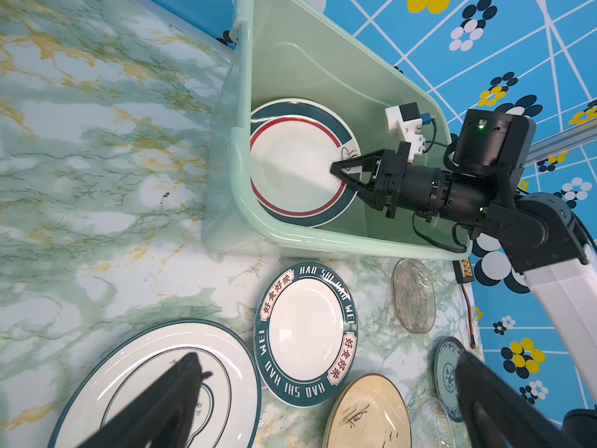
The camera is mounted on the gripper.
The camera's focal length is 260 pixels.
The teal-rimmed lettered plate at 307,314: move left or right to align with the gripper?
right
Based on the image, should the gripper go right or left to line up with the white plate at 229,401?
left
